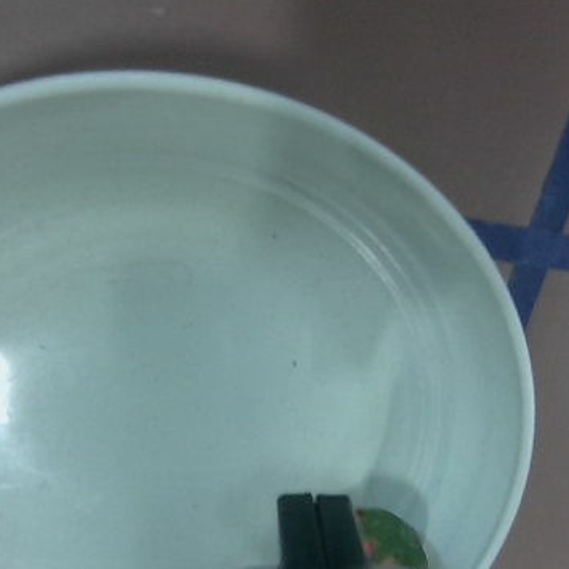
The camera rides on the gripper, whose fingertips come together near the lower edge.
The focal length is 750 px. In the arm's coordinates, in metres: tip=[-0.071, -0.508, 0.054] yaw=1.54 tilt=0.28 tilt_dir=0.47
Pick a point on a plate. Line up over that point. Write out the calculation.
Plate: pixel (98, 311)
Where the gripper would land: (280, 417)
Error right in the image ≈ -0.045 m
Error up in the image ≈ 0.036 m
Image right, in the arm's axes = (cos(yaw), sin(yaw)) = (cos(1.54), sin(1.54)) = (0.031, 1.000)
Image up, in the arm's axes = (-sin(yaw), cos(yaw)) = (-1.000, 0.031)
Move = error right × image right + error up × image up = -0.045 × (0.031, 1.000) + 0.036 × (-1.000, 0.031) = (-0.037, -0.044) m
New position = tip + move = (-0.071, -0.508) + (-0.037, -0.044) = (-0.108, -0.552) m
Distance to move = √((-0.037)² + (-0.044)²) = 0.057 m
Lined up before moving (within 0.02 m)? 0.057 ≥ 0.02, so no
